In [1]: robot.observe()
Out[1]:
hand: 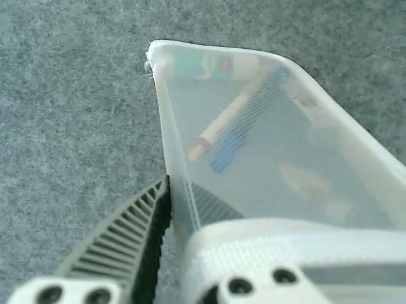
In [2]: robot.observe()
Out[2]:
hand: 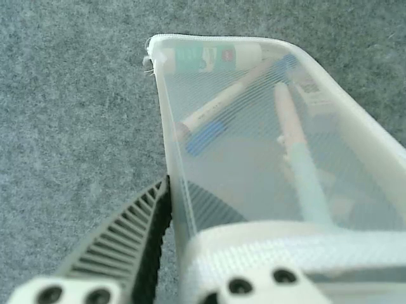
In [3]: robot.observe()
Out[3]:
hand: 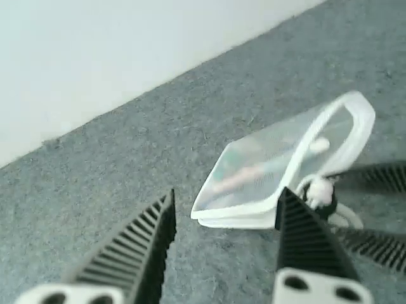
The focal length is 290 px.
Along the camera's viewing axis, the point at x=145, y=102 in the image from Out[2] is 23.5 cm out.
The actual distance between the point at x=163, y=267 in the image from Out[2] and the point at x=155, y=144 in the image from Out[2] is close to 11.0 cm.
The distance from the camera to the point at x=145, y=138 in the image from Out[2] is 23.9 cm.
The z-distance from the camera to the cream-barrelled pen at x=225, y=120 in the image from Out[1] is 22.7 cm.
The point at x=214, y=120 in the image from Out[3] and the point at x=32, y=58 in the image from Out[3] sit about 29.0 cm from each other.
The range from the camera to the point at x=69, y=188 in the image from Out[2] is 24.1 cm.
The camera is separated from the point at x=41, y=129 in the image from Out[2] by 23.5 cm.
